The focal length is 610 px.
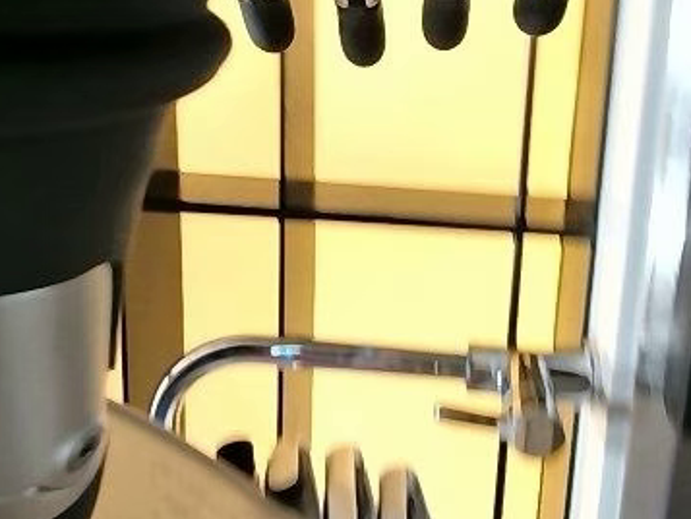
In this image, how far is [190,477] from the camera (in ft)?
0.511

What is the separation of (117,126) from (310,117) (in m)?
0.462

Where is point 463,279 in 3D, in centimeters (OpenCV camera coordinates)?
(10.4, 1.7, 53.8)

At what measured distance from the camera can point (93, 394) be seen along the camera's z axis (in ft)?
0.262

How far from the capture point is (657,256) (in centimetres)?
37.5

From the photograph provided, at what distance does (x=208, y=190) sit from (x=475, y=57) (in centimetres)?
25.3

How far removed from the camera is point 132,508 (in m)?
0.135

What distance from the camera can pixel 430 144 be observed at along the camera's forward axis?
1.653ft

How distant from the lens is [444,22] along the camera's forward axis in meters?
0.160

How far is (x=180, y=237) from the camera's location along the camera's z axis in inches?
21.69

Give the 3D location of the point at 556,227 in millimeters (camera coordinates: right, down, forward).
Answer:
(181, -28, 520)

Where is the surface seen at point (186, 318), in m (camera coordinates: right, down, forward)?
(-0.145, 0.053, 0.577)

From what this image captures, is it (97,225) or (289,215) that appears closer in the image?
(97,225)

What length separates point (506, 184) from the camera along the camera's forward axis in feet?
1.675

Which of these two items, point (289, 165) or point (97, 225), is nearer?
point (97, 225)

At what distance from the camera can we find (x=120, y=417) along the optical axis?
15.5cm

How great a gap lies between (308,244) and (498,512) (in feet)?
1.061

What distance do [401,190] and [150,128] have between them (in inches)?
18.28

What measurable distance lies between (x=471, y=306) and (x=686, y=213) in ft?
0.740

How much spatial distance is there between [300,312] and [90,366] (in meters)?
0.491

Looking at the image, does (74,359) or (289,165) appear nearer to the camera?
(74,359)
